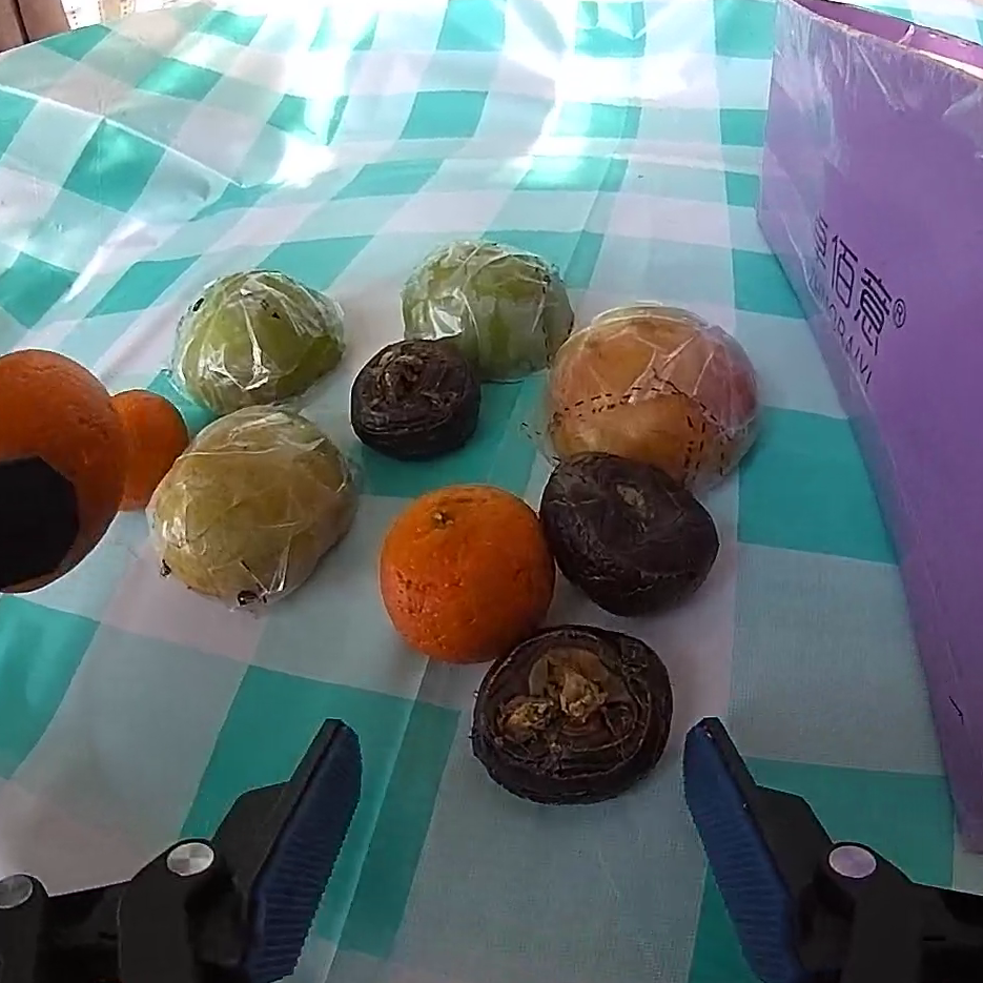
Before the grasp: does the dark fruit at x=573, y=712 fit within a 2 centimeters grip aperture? No.
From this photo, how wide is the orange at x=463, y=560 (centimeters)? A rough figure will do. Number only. 3
